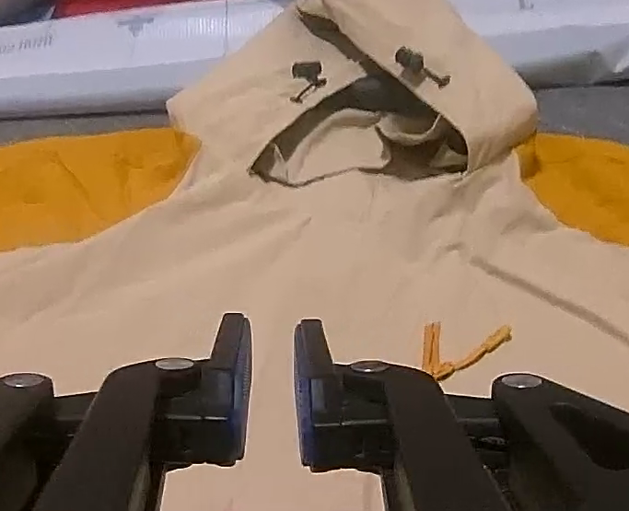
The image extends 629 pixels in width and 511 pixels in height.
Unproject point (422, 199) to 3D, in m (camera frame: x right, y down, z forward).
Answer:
(0.067, -0.034, 0.425)

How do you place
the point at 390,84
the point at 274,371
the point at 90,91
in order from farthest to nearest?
the point at 90,91 > the point at 390,84 > the point at 274,371

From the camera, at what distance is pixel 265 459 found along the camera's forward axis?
29.8cm

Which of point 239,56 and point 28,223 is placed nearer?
point 28,223

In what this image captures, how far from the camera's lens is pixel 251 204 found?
442mm

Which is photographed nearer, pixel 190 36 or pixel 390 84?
pixel 390 84

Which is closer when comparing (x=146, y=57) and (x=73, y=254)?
(x=73, y=254)

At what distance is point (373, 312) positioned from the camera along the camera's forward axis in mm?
369

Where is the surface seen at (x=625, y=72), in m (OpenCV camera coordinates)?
(0.279, -0.155, 0.556)

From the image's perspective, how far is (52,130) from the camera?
0.60 m

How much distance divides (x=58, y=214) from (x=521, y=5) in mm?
488

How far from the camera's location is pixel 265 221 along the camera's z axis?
42.9 centimetres

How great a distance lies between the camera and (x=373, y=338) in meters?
0.35

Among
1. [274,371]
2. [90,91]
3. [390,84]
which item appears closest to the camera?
[274,371]

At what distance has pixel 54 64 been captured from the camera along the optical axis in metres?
0.65

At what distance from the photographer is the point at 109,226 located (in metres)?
0.43

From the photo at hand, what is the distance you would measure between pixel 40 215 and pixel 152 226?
96 millimetres

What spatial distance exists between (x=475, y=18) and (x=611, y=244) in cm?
33.3

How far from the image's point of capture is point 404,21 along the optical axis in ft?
1.61

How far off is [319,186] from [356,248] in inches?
2.54

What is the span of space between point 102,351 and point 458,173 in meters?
0.25

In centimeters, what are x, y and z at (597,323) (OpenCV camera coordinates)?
(15.1, 3.9, 34.8)

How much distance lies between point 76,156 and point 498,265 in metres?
0.33
